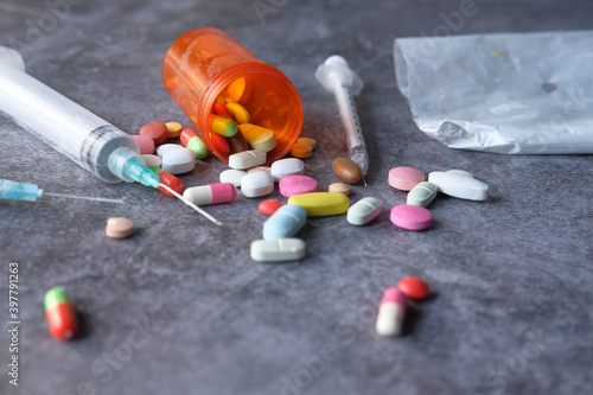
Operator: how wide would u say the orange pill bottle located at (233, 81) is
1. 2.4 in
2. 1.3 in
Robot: 2. 1.3 in
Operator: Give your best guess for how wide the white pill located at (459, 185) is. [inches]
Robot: 0.3 in
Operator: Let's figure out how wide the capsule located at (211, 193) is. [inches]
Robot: 0.2 in
